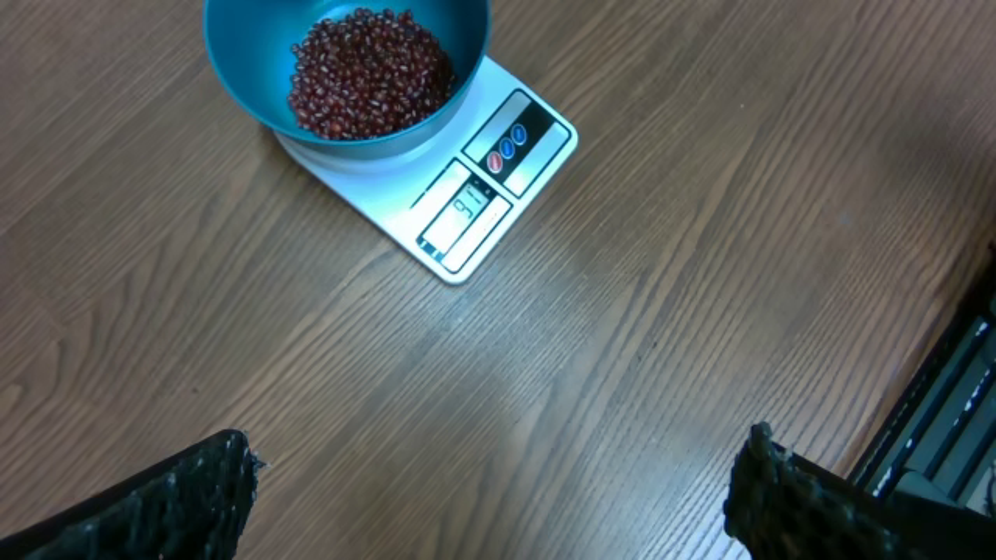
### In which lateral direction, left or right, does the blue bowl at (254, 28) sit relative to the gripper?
left

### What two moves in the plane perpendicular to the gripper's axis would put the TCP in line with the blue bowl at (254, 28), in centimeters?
left: 15.8 centimeters, up: 7.6 centimeters

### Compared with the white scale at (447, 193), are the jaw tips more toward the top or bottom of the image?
bottom

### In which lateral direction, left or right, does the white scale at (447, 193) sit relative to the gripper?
left

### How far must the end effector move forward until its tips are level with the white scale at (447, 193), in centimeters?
28.2 centimeters

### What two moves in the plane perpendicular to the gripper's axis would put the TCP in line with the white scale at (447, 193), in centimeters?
left: 3.8 centimeters, down: 3.1 centimeters

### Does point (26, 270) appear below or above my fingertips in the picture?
above

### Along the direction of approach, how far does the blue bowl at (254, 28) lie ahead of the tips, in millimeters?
289 millimeters

